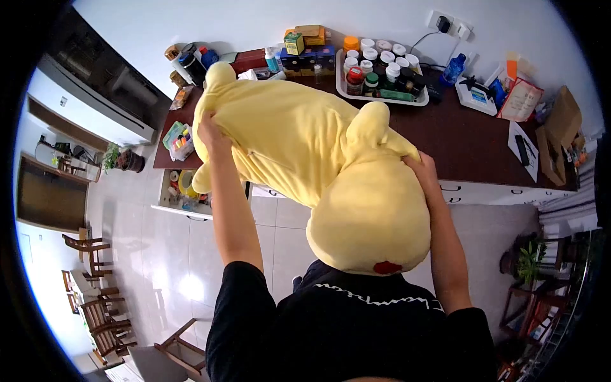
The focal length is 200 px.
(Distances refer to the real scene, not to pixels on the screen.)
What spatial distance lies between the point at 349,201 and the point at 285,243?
3.689 ft

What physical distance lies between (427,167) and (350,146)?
0.552 feet

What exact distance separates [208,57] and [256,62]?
0.217m

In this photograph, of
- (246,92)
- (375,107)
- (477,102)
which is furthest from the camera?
(477,102)

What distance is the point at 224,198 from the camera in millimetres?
329

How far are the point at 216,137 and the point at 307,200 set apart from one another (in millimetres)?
257

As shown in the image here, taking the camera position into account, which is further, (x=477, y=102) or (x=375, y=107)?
(x=477, y=102)

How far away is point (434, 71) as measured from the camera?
601 millimetres

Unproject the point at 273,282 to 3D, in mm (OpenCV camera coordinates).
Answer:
(-282, 732, 1290)

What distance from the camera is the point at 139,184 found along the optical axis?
54.59 inches

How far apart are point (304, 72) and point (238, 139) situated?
434 millimetres

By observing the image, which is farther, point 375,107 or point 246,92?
point 246,92

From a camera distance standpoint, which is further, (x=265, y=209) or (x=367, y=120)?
(x=265, y=209)

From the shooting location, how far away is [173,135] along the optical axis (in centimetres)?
64.0

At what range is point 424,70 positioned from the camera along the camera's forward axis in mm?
592

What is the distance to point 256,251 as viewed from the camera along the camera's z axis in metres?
0.333

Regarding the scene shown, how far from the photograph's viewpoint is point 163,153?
0.642 m

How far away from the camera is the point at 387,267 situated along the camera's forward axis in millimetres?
324

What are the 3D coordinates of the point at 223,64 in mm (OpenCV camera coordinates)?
(-218, -292, 382)

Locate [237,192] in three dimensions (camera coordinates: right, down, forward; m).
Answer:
(-0.140, 0.018, 0.349)

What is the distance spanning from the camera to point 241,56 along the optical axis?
2.149 ft

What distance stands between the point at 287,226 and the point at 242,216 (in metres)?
1.058

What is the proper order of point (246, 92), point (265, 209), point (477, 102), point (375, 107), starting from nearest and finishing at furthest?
point (375, 107)
point (246, 92)
point (477, 102)
point (265, 209)
